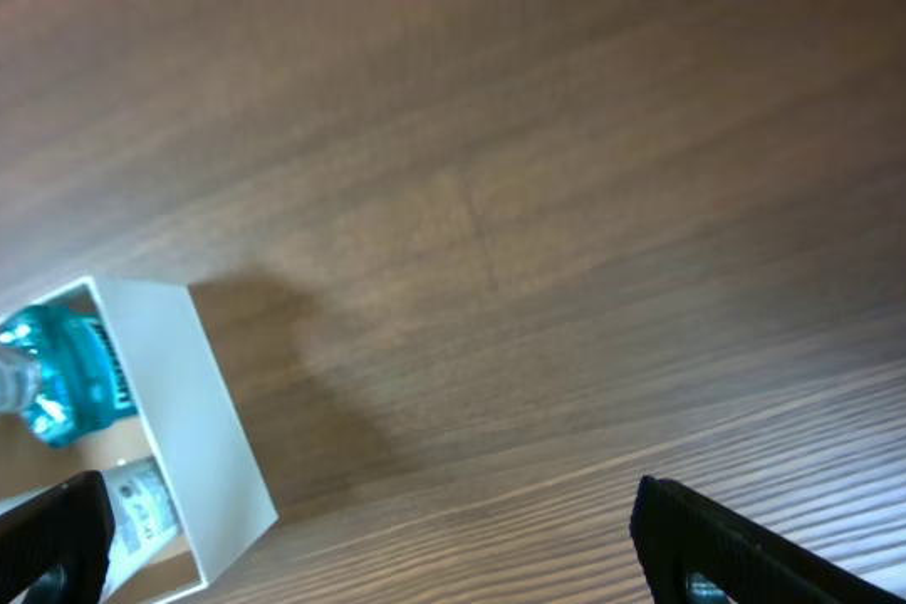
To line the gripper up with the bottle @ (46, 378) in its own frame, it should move 0.17 metres to the left and 0.08 metres down.
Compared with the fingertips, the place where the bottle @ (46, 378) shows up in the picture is higher.
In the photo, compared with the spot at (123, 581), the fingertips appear higher.
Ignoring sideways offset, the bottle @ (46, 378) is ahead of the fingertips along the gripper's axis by 0.15 metres.
